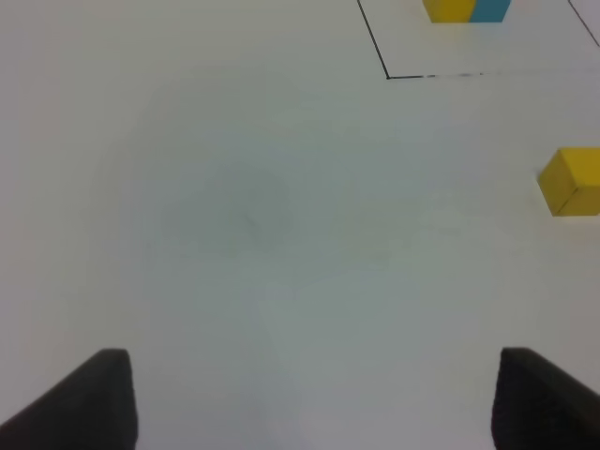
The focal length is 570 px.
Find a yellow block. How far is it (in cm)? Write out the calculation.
Position in the image: (569, 180)
Edge pixels: (569, 148), (569, 215)
Apparent size = 215 − 148 = 67 px
Actual size ≈ 5.1 cm
Distance from the camera = focal length × actual size ÷ apparent size = 570 × 5.1 ÷ 67 = 43.4 cm
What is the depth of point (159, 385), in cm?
34.8
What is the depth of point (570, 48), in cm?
57.0
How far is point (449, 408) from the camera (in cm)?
35.4
